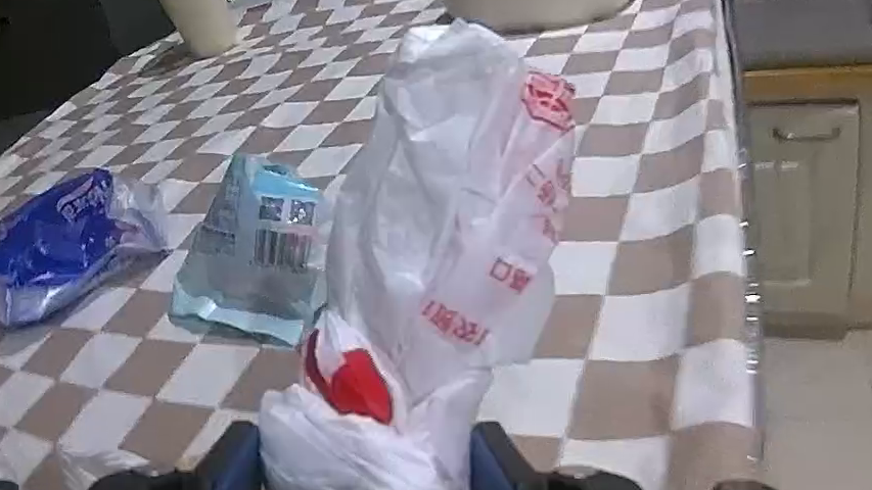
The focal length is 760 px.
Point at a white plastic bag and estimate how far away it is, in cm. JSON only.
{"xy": [454, 200], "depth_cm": 12.9}
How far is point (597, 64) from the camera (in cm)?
49.9
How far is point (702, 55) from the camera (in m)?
0.443
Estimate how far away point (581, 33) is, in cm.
55.9
